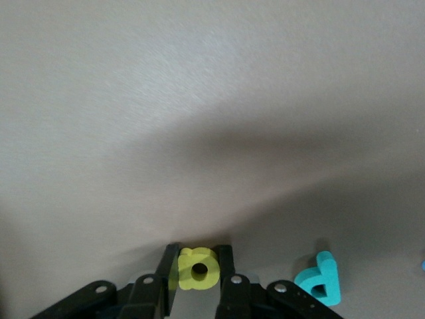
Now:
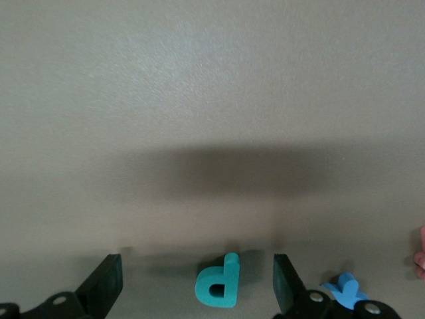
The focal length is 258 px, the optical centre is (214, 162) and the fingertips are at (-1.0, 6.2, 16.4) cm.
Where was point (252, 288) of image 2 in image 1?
[352, 281]
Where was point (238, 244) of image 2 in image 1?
[327, 241]
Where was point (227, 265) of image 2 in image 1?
[322, 264]
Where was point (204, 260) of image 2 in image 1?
[298, 263]
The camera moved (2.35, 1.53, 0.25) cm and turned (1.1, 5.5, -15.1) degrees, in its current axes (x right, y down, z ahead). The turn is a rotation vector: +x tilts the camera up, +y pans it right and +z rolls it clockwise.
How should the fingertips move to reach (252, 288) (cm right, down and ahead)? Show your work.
Match in image 1: (352, 281)
Lens distortion: small
With the camera's turn undone = (352, 281) rotated by (-1.1, -5.5, 15.1) degrees = (288, 310)
Disparity in x = 288 - 252 = 36 px
Pixels from centre = 288 - 214 = 74 px
Depth = (focal length * move right - pixels from centre * move ahead) / disparity = (258 * 2.35 - 74 * 0.25) / 36 = (606.3 - 18.5) / 36 = 587.8 / 36 = 16.3 cm
Right of the camera = (x - centre x) * depth / focal length = (252 - 214) * 16.3 / 258 = 2.4 cm
Down from the camera = (y - centre y) * depth / focal length = (288 - 162) * 16.3 / 258 = 8.0 cm
Offset = (right, down, depth) - fingertips = (2.4, 8.0, 16.3) - (-1.0, 6.2, 16.4) = (3.4, 1.8, -0.1) cm
Would closing now pinch that exact spot? no
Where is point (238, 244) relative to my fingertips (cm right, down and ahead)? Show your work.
Match in image 1: (327, 241)
Lens distortion: small
With the camera's turn undone = (327, 241) rotated by (-1.1, -5.5, 15.1) degrees = (275, 267)
Disparity in x = 275 - 238 = 37 px
Pixels from centre = 275 - 214 = 61 px
Depth = (focal length * move right - pixels from centre * move ahead) / disparity = (258 * 2.35 - 61 * 0.25) / 37 = (606.3 - 15.25) / 37 = 591.05 / 37 = 16.0 cm
Right of the camera = (x - centre x) * depth / focal length = (238 - 214) * 16.0 / 258 = 1.5 cm
Down from the camera = (y - centre y) * depth / focal length = (244 - 162) * 16.0 / 258 = 5.1 cm
Offset = (right, down, depth) - fingertips = (1.5, 5.1, 16.0) - (-1.0, 6.2, 16.4) = (2.5, -1.1, -0.4) cm
Would closing now pinch that exact spot? maybe
